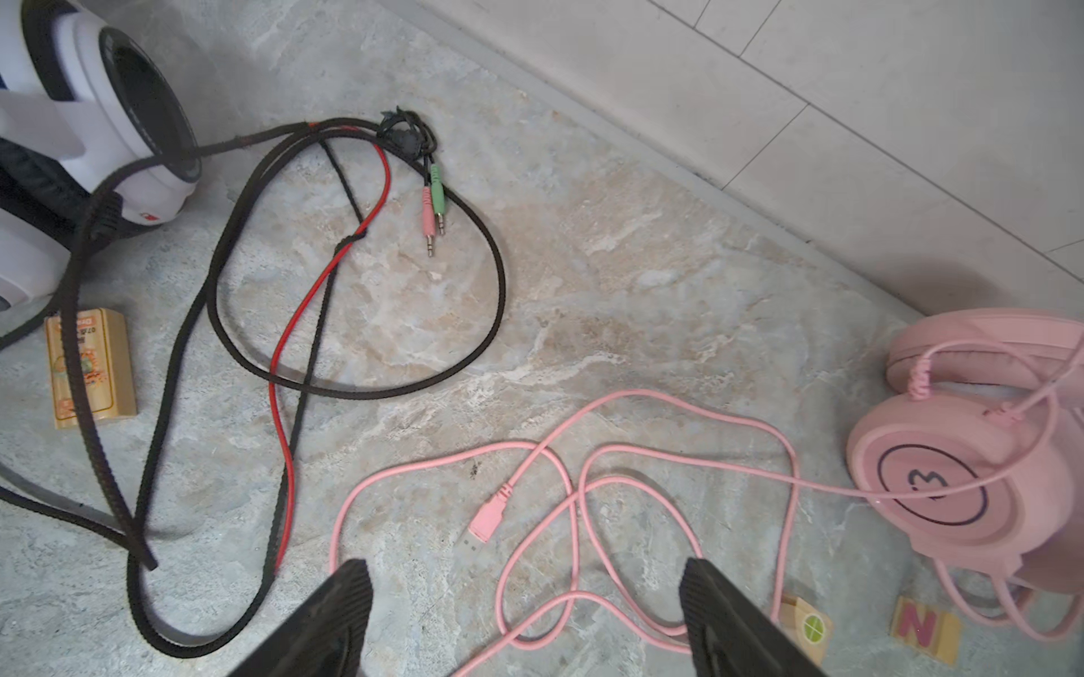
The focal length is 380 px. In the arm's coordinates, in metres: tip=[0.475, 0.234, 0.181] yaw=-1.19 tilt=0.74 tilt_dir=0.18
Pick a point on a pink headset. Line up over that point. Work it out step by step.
Pink headset: at (943, 435)
Going straight down, the gripper lands at: (475, 515)
Gap right in the picture ≈ 0.284 m
Gap up in the picture ≈ 0.044 m
Picture right, in the arm's axes = (cos(yaw), sin(yaw)) = (cos(-1.19), sin(-1.19)) = (0.372, -0.928)
Picture up, in the arm's axes = (-sin(yaw), cos(yaw)) = (0.928, 0.372)
Move = gap right * picture right + gap up * picture up = 0.284 * (0.372, -0.928) + 0.044 * (0.928, 0.372) = (0.146, -0.247) m
New position = tip + move = (0.475, 0.234) + (0.146, -0.247) = (0.621, -0.013) m
Length of the move = sqrt(0.146^2 + (-0.247)^2) = 0.287 m
Lined up already (within 0.02 m)? 0.287 >= 0.02, so no
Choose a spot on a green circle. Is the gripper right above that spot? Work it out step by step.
Green circle: at (814, 626)
Going straight down, the gripper lands at: (475, 515)
Gap right in the picture ≈ 0.235 m
Gap up in the picture ≈ -0.072 m
Picture right, in the arm's axes = (cos(yaw), sin(yaw)) = (cos(-1.19), sin(-1.19)) = (0.372, -0.928)
Picture up, in the arm's axes = (-sin(yaw), cos(yaw)) = (0.928, 0.372)
Move = gap right * picture right + gap up * picture up = 0.235 * (0.372, -0.928) + (-0.072) * (0.928, 0.372) = (0.021, -0.245) m
New position = tip + move = (0.475, 0.234) + (0.021, -0.245) = (0.496, -0.011) m
Length of the move = sqrt(0.021^2 + (-0.245)^2) = 0.246 m
Lined up (within 0.02 m)? 0.246 >= 0.02, so no
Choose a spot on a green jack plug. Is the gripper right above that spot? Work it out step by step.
Green jack plug: at (435, 170)
Going straight down, the gripper lands at: (475, 515)
Gap right in the picture ≈ -0.036 m
Gap up in the picture ≈ 0.223 m
Picture right, in the arm's axes = (cos(yaw), sin(yaw)) = (cos(-1.19), sin(-1.19)) = (0.372, -0.928)
Picture up, in the arm's axes = (-sin(yaw), cos(yaw)) = (0.928, 0.372)
Move = gap right * picture right + gap up * picture up = -0.036 * (0.372, -0.928) + 0.223 * (0.928, 0.372) = (0.194, 0.116) m
New position = tip + move = (0.475, 0.234) + (0.194, 0.116) = (0.669, 0.350) m
Length of the move = sqrt(0.194^2 + 0.116^2) = 0.226 m
Lined up (within 0.02 m)? 0.226 >= 0.02, so no
